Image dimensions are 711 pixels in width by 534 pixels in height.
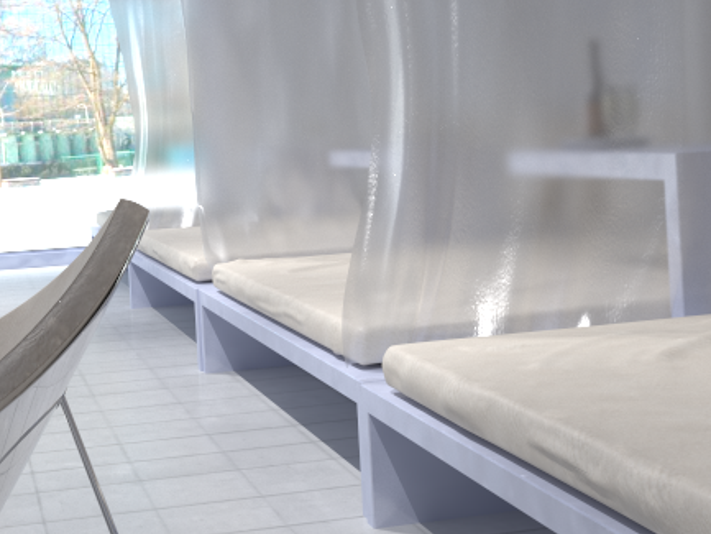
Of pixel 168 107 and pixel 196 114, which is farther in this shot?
pixel 168 107

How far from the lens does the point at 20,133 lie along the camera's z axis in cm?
1167

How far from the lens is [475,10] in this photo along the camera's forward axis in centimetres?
317

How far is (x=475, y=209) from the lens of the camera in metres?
3.22

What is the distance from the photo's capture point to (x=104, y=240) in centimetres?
213

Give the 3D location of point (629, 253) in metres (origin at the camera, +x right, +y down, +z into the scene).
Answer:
(0.62, -0.03, 3.31)

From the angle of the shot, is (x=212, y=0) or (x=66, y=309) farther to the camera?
(x=212, y=0)

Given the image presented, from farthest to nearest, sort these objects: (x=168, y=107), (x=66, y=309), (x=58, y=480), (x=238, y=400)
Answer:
(x=168, y=107) > (x=238, y=400) > (x=58, y=480) > (x=66, y=309)

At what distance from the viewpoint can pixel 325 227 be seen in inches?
213

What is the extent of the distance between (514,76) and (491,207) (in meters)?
0.29

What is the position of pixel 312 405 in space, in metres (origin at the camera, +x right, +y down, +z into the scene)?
(-0.13, 0.42, 4.55)

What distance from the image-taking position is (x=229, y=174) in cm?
530

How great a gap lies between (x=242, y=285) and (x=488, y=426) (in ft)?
7.32

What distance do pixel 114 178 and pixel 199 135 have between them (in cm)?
680

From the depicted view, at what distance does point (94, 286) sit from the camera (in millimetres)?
2057

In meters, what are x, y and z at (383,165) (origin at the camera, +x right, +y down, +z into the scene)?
(0.06, -0.22, 3.20)

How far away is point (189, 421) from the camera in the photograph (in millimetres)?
4398

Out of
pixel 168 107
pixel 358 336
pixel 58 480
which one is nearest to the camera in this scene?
pixel 358 336

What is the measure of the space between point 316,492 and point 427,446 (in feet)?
2.67

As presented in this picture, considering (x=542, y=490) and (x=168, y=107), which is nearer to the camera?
(x=542, y=490)

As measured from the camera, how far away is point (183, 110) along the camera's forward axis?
24.4 ft

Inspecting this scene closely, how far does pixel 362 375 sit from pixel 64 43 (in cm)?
901

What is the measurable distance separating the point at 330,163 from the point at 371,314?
2.24 meters
